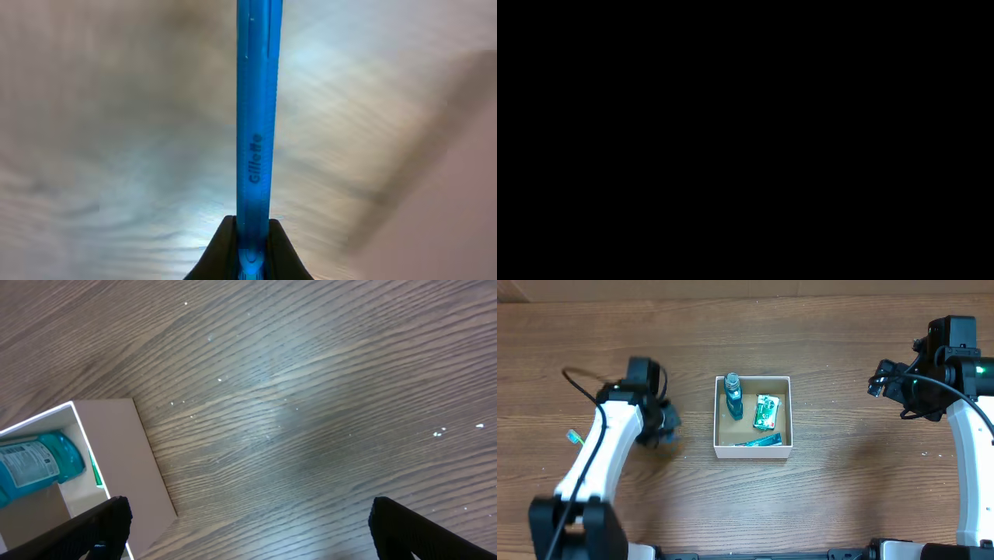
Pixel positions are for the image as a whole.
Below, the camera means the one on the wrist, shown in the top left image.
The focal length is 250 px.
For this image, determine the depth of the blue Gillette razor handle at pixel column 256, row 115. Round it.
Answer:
Its depth is about 6 cm.
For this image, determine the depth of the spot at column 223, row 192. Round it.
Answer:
Its depth is about 19 cm.
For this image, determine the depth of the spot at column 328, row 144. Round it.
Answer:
Its depth is about 18 cm.
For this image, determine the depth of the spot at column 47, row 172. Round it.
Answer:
Its depth is about 17 cm.
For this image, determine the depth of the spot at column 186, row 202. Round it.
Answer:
Its depth is about 19 cm.
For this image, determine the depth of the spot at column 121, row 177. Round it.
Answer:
Its depth is about 18 cm.
